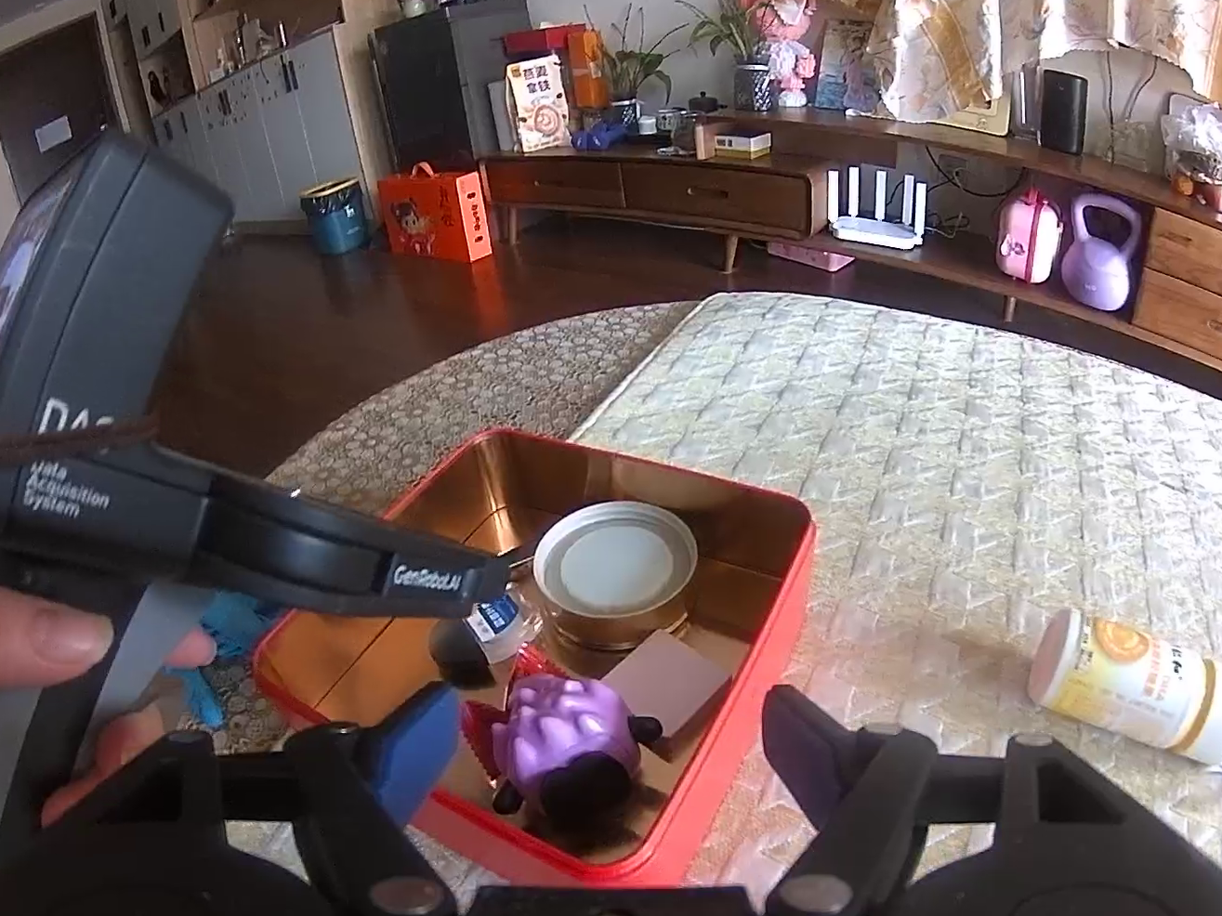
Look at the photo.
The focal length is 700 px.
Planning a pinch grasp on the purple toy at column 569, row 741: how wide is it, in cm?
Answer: 5.4 cm.
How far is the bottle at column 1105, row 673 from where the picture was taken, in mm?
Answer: 226 mm.
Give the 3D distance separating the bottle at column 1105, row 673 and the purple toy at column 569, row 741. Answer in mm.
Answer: 215 mm.
